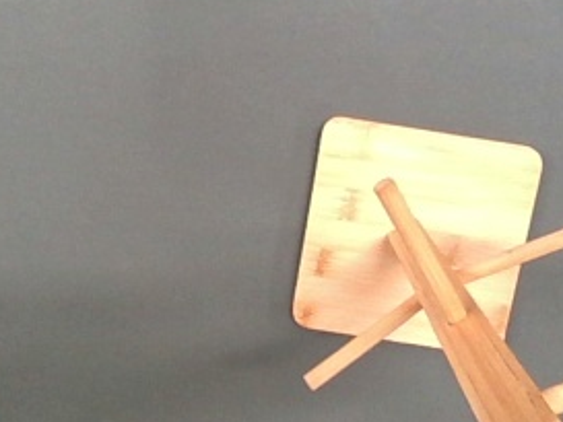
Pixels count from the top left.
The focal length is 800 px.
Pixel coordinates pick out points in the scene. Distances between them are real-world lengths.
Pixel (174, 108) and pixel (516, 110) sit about 0.25 meters from each other.
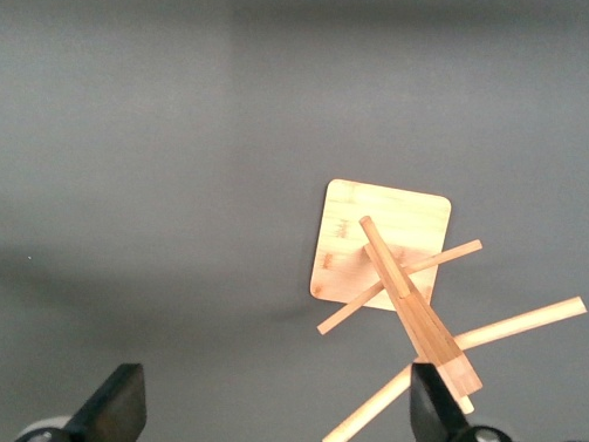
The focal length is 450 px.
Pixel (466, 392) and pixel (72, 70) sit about 0.58 meters from each other.
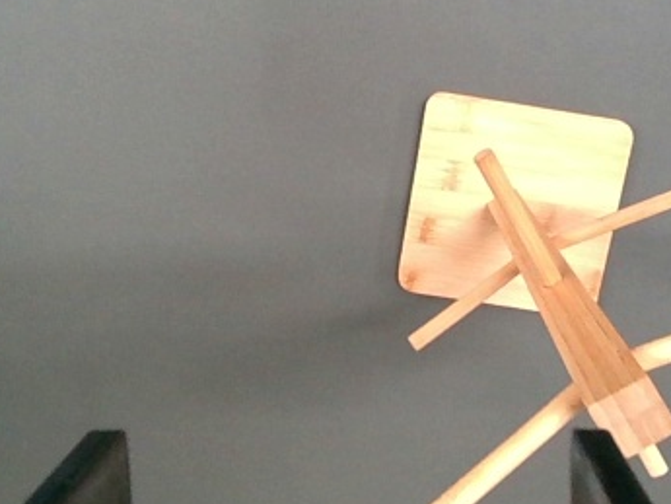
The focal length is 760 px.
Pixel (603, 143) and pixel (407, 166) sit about 0.15 meters from each other.
